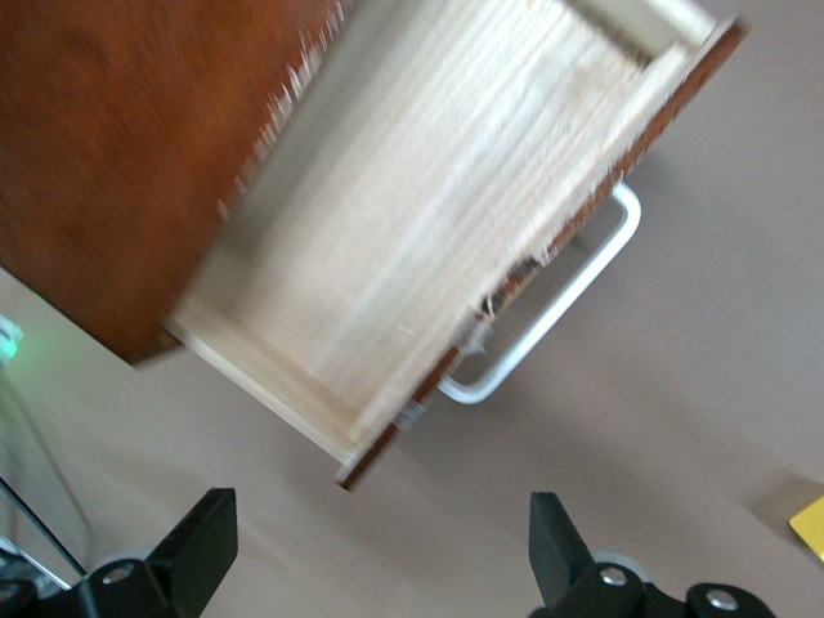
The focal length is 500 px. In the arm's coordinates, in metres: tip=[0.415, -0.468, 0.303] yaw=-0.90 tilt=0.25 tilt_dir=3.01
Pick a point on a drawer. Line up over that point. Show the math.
Drawer: pixel (437, 220)
Going straight down, the gripper lands at: (438, 365)
Gap right in the image ≈ -0.008 m
Gap up in the image ≈ 0.077 m
Image right, in the arm's axes = (cos(yaw), sin(yaw)) = (cos(-0.90), sin(-0.90)) = (0.622, -0.783)
Image up, in the arm's axes = (-sin(yaw), cos(yaw)) = (0.783, 0.622)
Move = gap right × image right + gap up × image up = -0.008 × (0.622, -0.783) + 0.077 × (0.783, 0.622) = (0.055, 0.054) m
Goal = tip + move = (0.415, -0.468) + (0.055, 0.054) = (0.470, -0.414) m
Length of the move = √(0.055² + 0.054²) = 0.077 m
Lined up before moving (within 0.02 m)? 0.077 ≥ 0.02, so no
